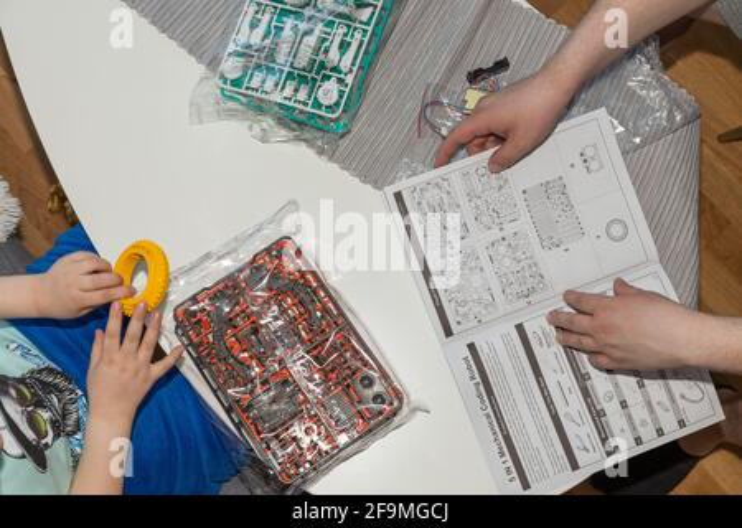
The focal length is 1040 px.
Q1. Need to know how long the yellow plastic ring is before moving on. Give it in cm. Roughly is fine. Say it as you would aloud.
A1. eight centimetres

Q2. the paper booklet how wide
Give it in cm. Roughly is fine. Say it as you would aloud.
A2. twenty-seven centimetres

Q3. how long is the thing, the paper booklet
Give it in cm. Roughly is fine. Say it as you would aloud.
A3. thirty-nine centimetres

